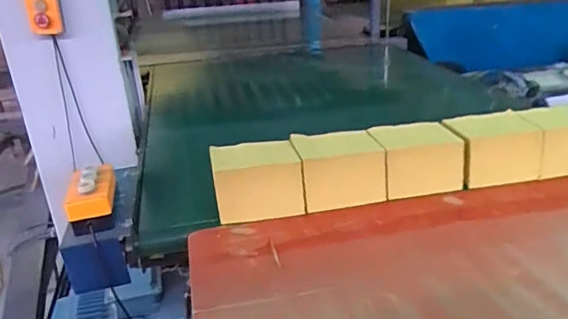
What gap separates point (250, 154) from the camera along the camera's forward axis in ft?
3.181

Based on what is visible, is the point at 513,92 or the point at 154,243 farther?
the point at 513,92

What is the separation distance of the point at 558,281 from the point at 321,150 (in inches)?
19.04

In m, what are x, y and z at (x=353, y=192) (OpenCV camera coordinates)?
(0.135, 0.064, 0.945)

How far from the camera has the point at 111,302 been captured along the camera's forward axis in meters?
1.321

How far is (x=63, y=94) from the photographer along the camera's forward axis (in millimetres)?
1194

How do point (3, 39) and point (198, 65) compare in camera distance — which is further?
point (198, 65)

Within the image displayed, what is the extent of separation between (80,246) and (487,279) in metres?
0.661

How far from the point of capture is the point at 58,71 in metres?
1.135

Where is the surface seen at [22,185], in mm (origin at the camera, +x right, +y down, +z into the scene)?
(-1284, 130, 2410)

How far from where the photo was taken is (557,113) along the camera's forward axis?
3.474 ft

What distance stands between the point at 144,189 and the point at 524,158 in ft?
2.559

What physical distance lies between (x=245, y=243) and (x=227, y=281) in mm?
86

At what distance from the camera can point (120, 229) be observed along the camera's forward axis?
0.850 metres

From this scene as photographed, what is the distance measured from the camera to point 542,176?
1017mm

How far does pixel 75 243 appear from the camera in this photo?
83.7cm

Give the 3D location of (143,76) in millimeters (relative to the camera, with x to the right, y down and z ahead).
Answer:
(-593, -349, 2070)

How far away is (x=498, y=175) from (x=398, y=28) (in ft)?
6.181

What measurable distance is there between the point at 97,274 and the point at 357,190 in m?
0.498

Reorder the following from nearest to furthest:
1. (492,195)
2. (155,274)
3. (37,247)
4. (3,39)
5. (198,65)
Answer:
(492,195), (3,39), (155,274), (37,247), (198,65)

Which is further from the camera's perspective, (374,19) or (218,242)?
(374,19)

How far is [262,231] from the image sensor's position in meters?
0.887

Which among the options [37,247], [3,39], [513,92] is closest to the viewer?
[3,39]
